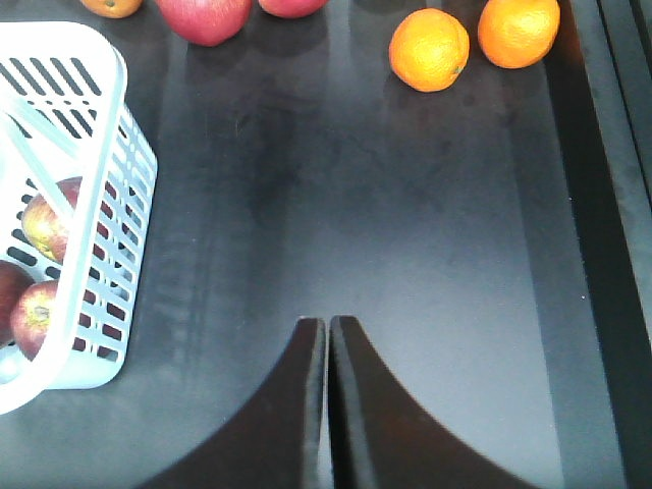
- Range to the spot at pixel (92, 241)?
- 330 millimetres.
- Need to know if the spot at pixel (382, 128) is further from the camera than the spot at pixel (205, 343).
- Yes.
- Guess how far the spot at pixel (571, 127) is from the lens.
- 459 millimetres.
